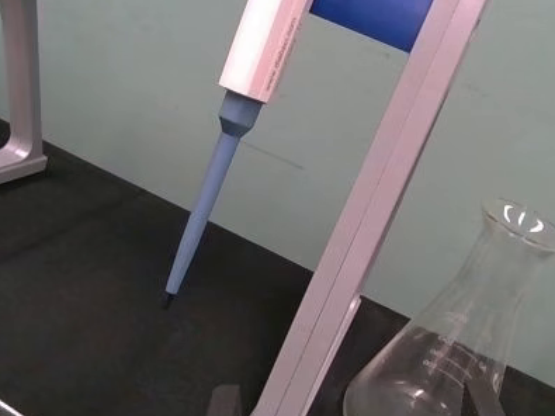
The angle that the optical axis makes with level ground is 26°.
